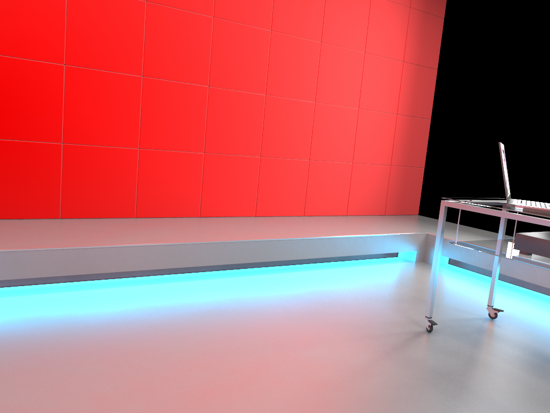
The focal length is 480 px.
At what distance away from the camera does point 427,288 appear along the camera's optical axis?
3.22 meters

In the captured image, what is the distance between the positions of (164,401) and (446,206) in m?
1.57

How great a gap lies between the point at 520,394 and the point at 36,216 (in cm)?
288

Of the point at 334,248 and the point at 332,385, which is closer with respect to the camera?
the point at 332,385

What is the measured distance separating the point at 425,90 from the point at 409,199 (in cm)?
111

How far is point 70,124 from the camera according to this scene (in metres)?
3.12

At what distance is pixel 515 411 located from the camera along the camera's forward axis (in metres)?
1.73

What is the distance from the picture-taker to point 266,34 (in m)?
3.76

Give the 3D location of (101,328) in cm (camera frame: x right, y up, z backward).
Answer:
(-77, -54, -212)

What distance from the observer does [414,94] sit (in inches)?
186

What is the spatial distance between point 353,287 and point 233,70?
1870mm

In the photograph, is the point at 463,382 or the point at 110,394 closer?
the point at 110,394

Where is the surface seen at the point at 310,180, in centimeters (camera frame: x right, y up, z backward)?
(32, 23, -422)

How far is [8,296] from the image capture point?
2405 mm

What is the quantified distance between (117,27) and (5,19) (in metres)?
0.66

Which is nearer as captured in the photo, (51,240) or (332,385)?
(332,385)

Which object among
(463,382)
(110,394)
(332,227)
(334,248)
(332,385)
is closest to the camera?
(110,394)

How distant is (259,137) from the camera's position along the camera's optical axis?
3.88 metres

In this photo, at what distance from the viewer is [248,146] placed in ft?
12.6

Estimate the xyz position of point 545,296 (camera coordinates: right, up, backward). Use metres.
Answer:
(1.87, -0.62, -3.28)

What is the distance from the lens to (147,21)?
327 cm

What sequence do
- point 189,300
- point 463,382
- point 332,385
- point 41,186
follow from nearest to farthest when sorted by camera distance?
point 332,385
point 463,382
point 189,300
point 41,186

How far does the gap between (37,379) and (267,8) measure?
3082mm
